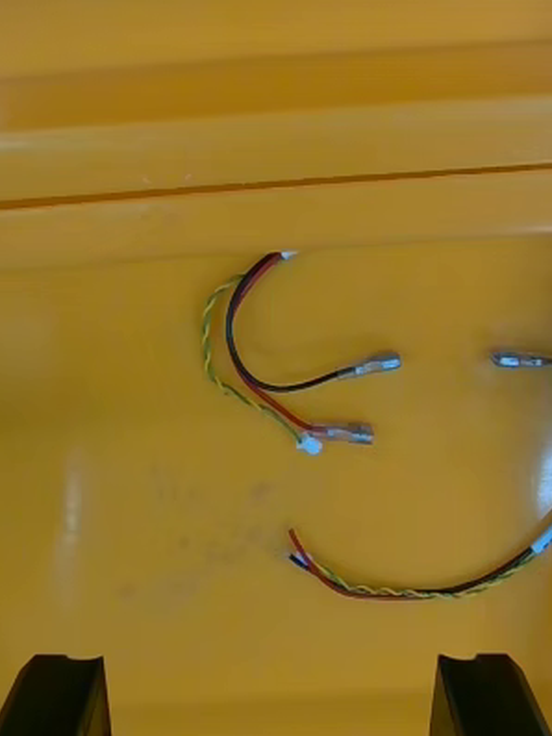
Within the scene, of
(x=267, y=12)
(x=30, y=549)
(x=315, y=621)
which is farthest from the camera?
(x=315, y=621)

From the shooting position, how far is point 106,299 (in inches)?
9.45

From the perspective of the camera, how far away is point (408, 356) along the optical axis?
0.252 m

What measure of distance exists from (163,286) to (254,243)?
8.0cm

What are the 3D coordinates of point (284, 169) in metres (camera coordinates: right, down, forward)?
(0.002, -0.043, 0.157)

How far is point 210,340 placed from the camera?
24.7 cm

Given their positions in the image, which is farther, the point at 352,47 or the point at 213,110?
the point at 352,47

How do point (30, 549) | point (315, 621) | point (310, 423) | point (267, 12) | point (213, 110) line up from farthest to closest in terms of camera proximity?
point (315, 621) → point (30, 549) → point (310, 423) → point (267, 12) → point (213, 110)

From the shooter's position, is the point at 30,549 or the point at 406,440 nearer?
the point at 406,440

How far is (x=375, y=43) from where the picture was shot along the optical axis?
0.669ft

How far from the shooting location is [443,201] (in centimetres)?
16.1

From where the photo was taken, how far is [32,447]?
0.267m

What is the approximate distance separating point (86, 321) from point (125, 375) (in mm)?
23

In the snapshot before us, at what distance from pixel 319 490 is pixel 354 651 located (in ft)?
0.288

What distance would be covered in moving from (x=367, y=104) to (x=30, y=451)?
0.180m

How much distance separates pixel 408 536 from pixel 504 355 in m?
0.084

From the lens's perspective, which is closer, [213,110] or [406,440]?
[213,110]

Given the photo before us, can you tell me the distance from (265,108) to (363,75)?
0.041m

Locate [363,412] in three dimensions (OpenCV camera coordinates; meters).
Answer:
(0.031, 0.015, 0.263)

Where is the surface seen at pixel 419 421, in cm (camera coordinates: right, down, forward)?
(5.2, 1.9, 26.5)

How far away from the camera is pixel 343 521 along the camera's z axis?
0.940 feet

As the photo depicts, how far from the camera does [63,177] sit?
0.157 m

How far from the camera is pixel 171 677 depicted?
326 mm
